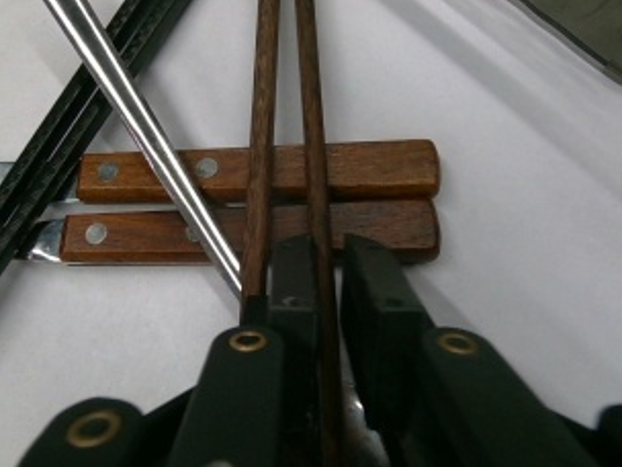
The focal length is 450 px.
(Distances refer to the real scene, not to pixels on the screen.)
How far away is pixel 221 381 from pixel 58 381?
7.7 centimetres

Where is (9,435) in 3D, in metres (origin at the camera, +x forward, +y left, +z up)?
(0.104, 0.075, -0.050)

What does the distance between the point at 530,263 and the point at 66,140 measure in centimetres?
13.2

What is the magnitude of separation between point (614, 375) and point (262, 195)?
98 mm

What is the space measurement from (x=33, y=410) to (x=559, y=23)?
7.19 inches

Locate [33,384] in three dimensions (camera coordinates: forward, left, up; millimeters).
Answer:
(108, 70, -38)

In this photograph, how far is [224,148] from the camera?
0.393 ft

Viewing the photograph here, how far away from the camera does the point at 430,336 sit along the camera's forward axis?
67mm

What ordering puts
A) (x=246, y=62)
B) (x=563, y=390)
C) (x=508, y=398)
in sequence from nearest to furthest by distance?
(x=508, y=398) → (x=563, y=390) → (x=246, y=62)

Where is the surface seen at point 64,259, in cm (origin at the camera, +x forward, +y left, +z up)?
(11.2, 6.4, -0.7)

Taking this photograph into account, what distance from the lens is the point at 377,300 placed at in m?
0.07

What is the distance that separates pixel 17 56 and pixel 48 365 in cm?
10.1

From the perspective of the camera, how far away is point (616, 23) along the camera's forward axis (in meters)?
0.13

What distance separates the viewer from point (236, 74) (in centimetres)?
13.7

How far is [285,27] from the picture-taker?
14.3cm

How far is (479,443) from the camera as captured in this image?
49 millimetres

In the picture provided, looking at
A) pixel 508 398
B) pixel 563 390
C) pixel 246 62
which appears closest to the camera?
pixel 508 398

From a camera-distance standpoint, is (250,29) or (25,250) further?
(250,29)

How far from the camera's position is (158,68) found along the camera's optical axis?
0.453 ft

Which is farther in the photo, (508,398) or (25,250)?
(25,250)

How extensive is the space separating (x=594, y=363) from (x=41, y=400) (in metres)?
0.14

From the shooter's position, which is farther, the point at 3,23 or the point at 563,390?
the point at 3,23

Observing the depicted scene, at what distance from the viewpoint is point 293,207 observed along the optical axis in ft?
0.38
